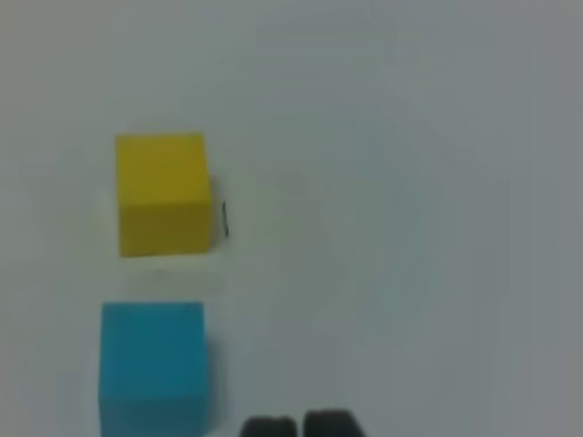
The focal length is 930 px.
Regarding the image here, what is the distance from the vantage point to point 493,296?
0.417 meters

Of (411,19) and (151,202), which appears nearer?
(151,202)

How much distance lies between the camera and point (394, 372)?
38.7cm

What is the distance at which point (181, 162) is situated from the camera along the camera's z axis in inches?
15.59

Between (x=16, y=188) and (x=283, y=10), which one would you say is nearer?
(x=16, y=188)

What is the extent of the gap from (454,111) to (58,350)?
238mm

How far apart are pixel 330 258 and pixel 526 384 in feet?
0.323

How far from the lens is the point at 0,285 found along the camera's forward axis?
0.393 m

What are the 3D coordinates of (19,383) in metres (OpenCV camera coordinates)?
(-0.107, 0.065, 0.366)

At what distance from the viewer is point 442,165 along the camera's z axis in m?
0.465

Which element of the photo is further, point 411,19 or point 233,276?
point 411,19

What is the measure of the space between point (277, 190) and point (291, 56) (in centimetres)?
9.5

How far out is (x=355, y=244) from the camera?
1.402 feet

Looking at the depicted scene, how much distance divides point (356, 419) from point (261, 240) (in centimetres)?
9.5

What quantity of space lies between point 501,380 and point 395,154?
0.129 meters

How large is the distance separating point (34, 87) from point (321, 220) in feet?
0.526

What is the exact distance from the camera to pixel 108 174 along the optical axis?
0.437 m

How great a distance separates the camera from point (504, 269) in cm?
42.7

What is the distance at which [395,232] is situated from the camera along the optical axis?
0.435m

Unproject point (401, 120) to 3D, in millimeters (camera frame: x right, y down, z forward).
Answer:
(56, -50, 482)

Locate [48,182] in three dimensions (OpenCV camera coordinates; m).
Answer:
(-0.112, -0.017, 0.430)
